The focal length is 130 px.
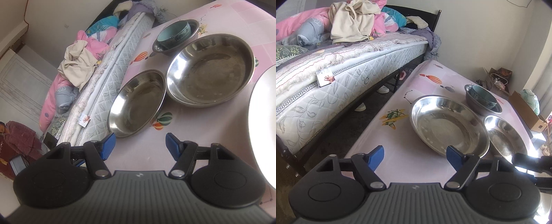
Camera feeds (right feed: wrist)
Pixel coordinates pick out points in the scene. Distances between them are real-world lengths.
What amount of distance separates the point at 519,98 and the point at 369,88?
1.151 meters

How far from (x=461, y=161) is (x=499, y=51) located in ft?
6.718

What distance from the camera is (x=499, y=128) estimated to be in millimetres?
358

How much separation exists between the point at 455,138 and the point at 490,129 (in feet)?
0.480

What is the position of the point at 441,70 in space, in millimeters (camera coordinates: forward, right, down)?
(613, 132, -241)

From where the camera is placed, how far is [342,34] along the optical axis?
55.9cm

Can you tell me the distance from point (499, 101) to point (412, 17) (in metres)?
1.616

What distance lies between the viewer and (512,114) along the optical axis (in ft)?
1.777

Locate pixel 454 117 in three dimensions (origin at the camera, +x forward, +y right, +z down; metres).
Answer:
(0.328, 0.102, -0.002)

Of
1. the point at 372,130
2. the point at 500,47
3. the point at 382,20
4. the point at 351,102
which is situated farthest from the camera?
the point at 500,47

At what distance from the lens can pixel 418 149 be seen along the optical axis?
0.769 ft

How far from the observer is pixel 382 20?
77.5 centimetres

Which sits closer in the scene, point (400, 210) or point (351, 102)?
point (400, 210)

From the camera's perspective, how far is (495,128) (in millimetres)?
356

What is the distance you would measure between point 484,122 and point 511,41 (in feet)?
6.259

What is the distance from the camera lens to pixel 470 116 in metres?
0.320

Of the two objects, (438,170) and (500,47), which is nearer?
(438,170)

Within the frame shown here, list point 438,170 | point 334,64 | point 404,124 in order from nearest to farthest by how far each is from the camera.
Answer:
point 438,170
point 404,124
point 334,64

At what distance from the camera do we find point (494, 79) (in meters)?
1.501

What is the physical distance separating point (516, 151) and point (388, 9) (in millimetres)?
1827

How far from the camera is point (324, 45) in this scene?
1.506 ft

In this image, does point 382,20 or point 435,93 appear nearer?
point 435,93

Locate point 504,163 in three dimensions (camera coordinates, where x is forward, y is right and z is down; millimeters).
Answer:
(74, 67, 34)
